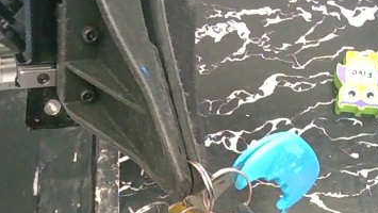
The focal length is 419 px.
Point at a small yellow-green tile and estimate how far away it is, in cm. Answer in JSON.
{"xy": [360, 82], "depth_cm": 44.8}
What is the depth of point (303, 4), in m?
0.504
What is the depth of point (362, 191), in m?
0.433
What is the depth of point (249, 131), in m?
0.464
